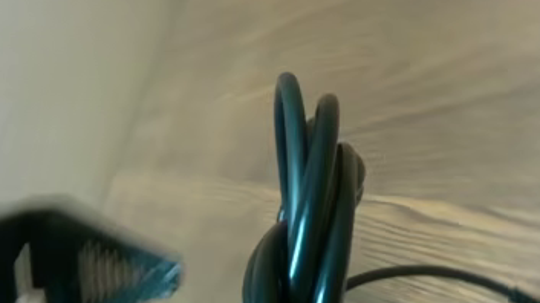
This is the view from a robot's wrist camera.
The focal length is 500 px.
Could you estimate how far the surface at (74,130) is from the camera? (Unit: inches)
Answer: 36.0
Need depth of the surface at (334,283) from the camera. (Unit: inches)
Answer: 3.2
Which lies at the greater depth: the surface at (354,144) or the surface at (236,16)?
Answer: surface at (236,16)
